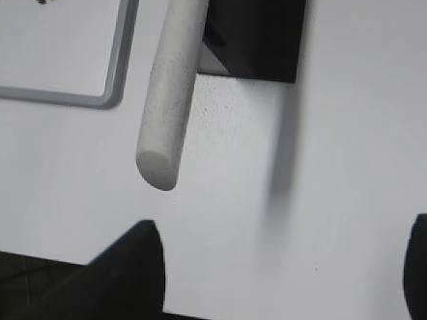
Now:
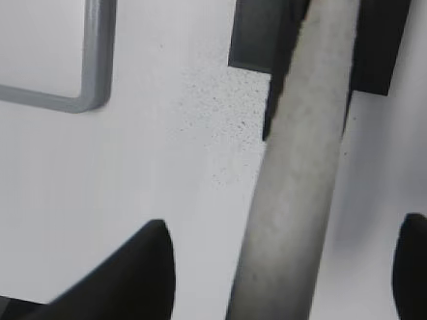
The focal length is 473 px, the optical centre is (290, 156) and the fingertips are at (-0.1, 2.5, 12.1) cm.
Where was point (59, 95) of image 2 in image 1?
[89, 95]
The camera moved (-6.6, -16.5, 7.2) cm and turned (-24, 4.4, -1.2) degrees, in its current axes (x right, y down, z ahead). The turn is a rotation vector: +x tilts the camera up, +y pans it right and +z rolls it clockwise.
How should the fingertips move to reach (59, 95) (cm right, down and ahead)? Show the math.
Match in image 1: (89, 95)
Lens distortion: small
Corrected for the turn = (89, 95) rotated by (24, -4.4, 1.2) degrees = (10, -146)
Disparity in y = -146 − 95 = -241 px
Pixels from centre = -146 − 156 = -302 px
Depth = (focal length × move down − pixels from centre × move ahead) ÷ disparity = (473 × (-16.5) − (-302) × 7.2) ÷ (-241) = (-7804.5 − (-2174.4)) ÷ (-241) = -5630.1 ÷ (-241) = 23.4 cm
Right of the camera = (x − centre x) × depth ÷ focal length = (59 − 290) × 23.4 ÷ 473 = -11.4 cm
Down from the camera = (y − centre y) × depth ÷ focal length = (95 − 156) × 23.4 ÷ 473 = -3.0 cm
From the fingertips = (right, down, depth) − fingertips = (-11.4, -3.0, 23.4) − (-0.1, 2.5, 12.1) = (-11.3, -5.5, 11.3) cm
If I closed now, would that point be between the fingertips? no
